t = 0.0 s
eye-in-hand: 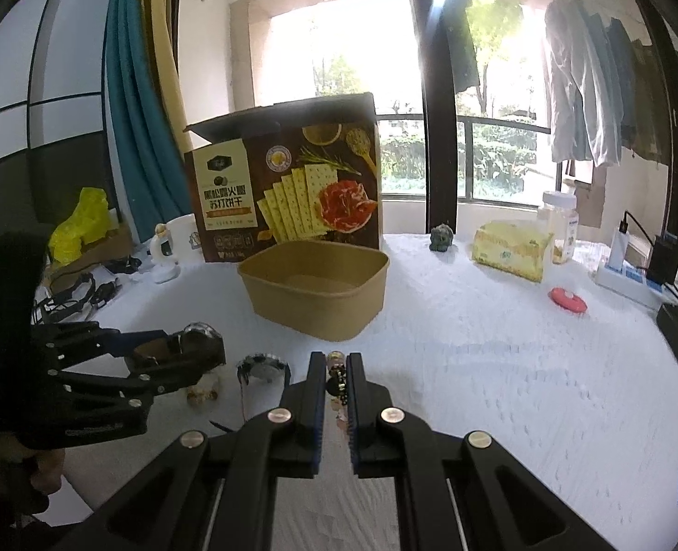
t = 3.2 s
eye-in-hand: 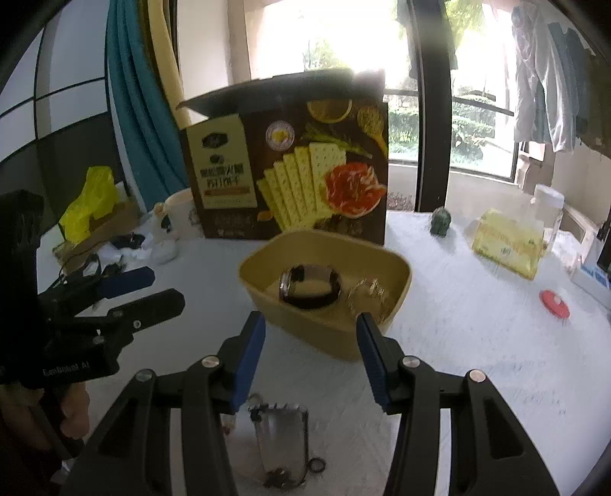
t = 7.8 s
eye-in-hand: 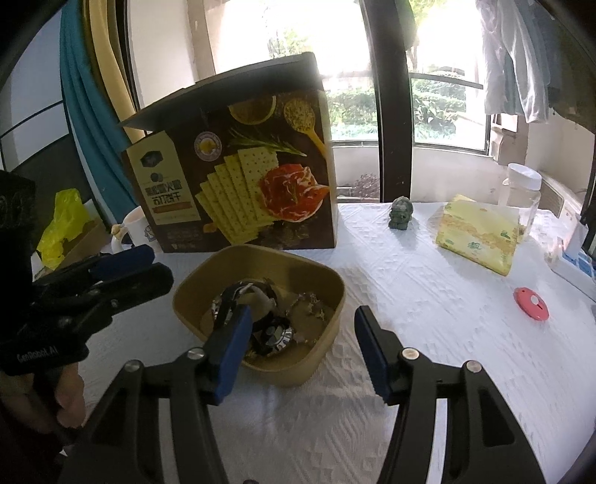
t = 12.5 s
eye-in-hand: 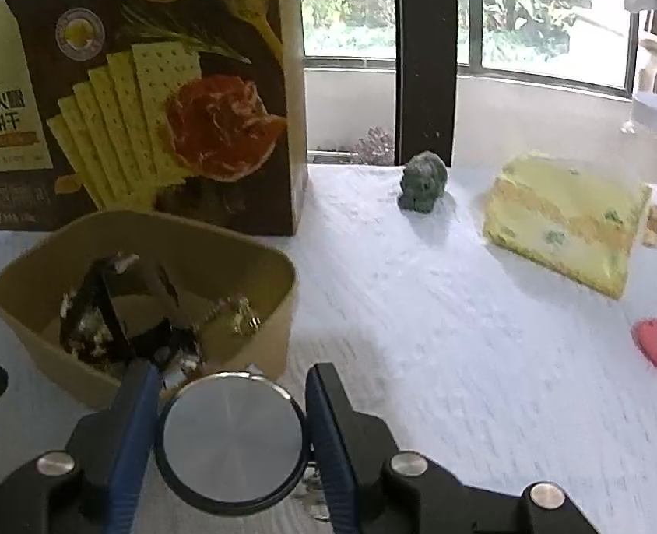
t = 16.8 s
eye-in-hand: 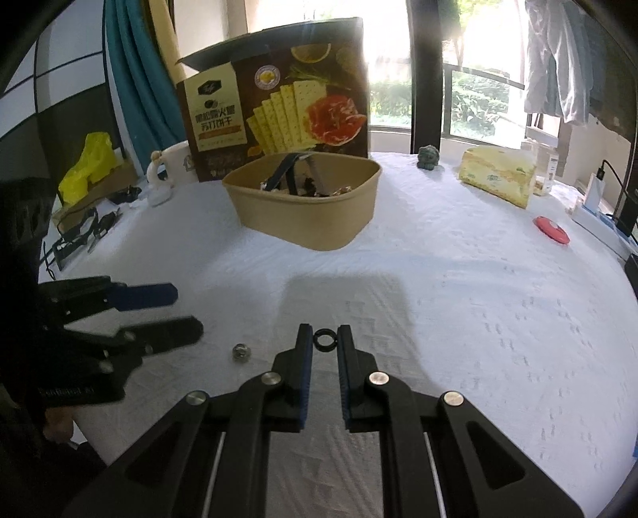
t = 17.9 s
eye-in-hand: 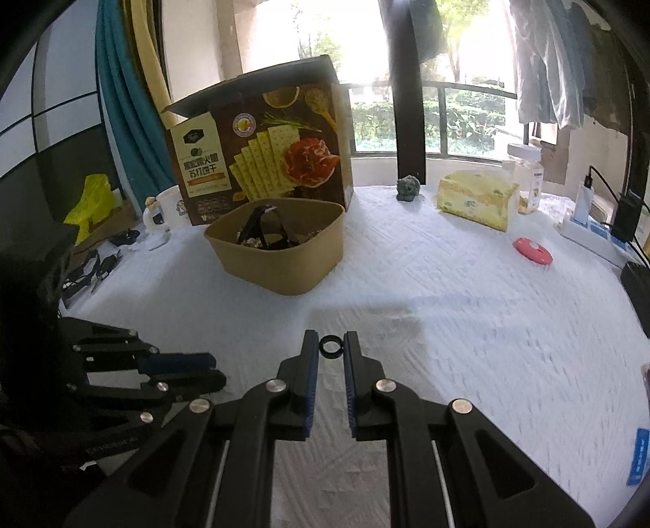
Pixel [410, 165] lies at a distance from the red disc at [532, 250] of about 400 mm.
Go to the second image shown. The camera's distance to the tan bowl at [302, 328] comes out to 200 mm.
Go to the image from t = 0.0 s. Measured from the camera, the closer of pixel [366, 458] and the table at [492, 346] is pixel [366, 458].
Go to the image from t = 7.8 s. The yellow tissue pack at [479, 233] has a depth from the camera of 227 mm.
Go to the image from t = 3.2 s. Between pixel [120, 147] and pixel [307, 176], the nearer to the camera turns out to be pixel [307, 176].
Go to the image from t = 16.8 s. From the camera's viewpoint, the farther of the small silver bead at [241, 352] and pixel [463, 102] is pixel [463, 102].
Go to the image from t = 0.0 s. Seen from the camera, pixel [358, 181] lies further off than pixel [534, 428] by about 247 mm.
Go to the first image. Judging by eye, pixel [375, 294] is 281 mm from the camera.
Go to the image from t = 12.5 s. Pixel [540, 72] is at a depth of 1917 mm.
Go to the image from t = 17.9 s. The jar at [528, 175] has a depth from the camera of 277 mm.
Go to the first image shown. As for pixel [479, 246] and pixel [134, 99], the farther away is pixel [134, 99].
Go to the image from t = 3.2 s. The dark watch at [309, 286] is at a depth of 270 mm.
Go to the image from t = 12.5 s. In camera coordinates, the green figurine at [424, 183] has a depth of 384 mm.
